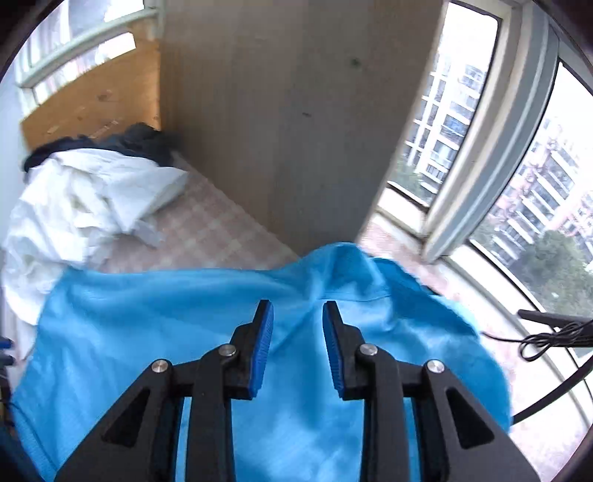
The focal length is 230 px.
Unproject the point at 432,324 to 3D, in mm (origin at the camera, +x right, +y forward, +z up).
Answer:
(127, 179, -72)

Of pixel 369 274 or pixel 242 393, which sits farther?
pixel 369 274

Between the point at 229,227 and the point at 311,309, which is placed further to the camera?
the point at 229,227

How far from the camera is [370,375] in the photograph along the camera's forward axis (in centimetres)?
6.7

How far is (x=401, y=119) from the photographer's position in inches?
4.95

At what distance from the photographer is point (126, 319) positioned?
0.180m

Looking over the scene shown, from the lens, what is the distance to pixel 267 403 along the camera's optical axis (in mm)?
155

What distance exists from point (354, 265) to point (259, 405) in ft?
0.485

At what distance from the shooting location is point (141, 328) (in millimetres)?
180

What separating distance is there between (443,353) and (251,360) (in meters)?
0.179

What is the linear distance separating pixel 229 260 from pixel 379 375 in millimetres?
204

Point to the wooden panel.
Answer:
(278, 130)

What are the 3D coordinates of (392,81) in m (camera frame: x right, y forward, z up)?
(0.065, 0.114, 0.113)

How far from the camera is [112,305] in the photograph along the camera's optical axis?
0.178m

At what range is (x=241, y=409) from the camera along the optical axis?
15.1cm

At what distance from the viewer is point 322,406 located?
150 mm

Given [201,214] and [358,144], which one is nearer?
[358,144]
